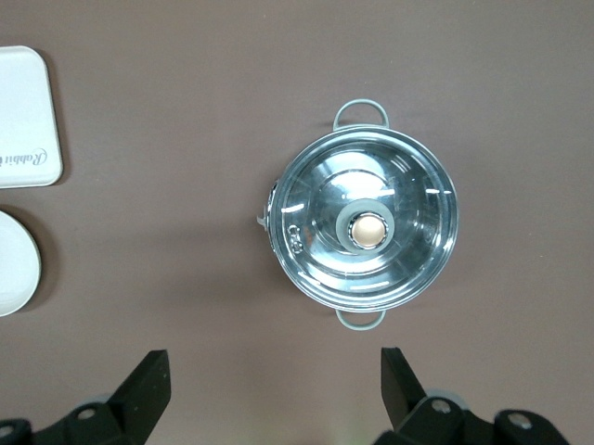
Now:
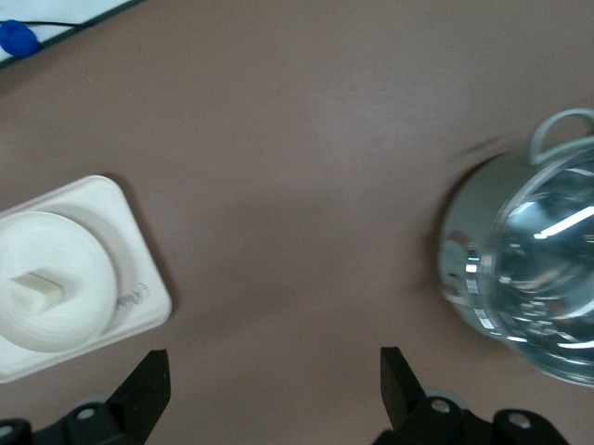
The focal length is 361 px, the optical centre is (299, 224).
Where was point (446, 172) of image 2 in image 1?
[303, 136]
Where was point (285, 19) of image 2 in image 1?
out of view
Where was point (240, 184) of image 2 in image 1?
[143, 94]
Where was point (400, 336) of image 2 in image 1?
[234, 255]
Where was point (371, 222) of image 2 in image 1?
[235, 157]
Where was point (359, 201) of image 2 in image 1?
[230, 137]
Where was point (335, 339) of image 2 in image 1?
[183, 242]
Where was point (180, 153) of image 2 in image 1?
[102, 53]
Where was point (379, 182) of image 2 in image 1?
[249, 126]
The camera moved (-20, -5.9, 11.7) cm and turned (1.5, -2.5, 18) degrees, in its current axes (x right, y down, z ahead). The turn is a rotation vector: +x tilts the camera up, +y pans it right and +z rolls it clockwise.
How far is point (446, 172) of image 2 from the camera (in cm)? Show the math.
Same point in image 1: (303, 136)
Lens distortion: small
Without the rotation = (303, 136) rotated by (-1.5, 2.5, -18) degrees = (293, 146)
Parallax in x = 293 - 446 = -153 px
Pixels from centre = 293 - 299 = -6 px
Depth = (focal length * move right - pixels from centre * move ahead) / parallax = (361 * (-20) - (-6) * 11.7) / (-153) = (-7220 - (-70.2)) / (-153) = -7149.8 / (-153) = 46.7 cm
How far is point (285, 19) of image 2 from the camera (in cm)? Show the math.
Same point in image 1: out of view, so can't triangulate
Depth by eye ~ 44.3 cm
